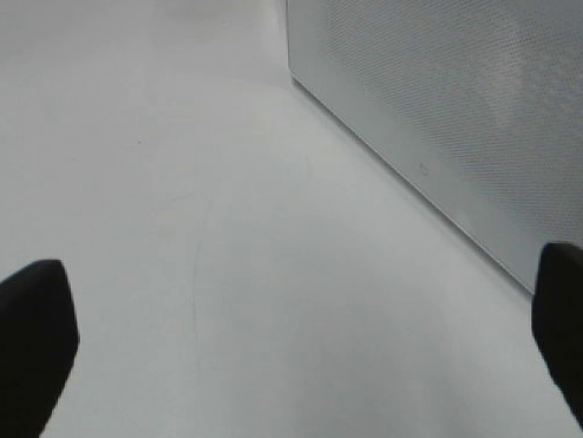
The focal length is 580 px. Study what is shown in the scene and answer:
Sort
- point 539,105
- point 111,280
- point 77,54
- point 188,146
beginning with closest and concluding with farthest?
point 539,105
point 111,280
point 188,146
point 77,54

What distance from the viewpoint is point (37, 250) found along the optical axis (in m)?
0.451

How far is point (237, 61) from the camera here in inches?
22.70

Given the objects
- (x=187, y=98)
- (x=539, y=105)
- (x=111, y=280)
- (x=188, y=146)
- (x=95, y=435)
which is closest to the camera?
(x=539, y=105)

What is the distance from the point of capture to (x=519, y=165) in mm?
341

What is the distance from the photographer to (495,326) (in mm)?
391

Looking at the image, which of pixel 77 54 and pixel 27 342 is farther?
pixel 77 54

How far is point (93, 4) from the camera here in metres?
0.653

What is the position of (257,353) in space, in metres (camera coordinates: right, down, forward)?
(-0.022, 0.088, 0.391)

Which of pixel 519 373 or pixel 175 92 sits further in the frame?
pixel 175 92

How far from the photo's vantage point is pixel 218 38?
1.973 feet

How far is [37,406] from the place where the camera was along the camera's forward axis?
0.365 ft

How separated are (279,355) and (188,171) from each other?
182 millimetres

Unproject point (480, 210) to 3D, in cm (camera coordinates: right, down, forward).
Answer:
(13.0, -0.6, 39.8)

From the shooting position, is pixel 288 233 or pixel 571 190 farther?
pixel 288 233

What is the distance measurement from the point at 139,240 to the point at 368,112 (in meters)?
0.204

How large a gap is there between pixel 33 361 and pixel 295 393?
0.281 metres

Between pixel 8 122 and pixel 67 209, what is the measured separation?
0.132 meters

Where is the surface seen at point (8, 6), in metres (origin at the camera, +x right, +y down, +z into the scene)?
(-0.321, -0.242, 0.660)

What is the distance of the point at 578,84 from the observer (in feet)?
0.910

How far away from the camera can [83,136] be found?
1.718 ft

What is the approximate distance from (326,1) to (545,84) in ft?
0.643

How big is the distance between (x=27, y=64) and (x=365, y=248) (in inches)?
15.77
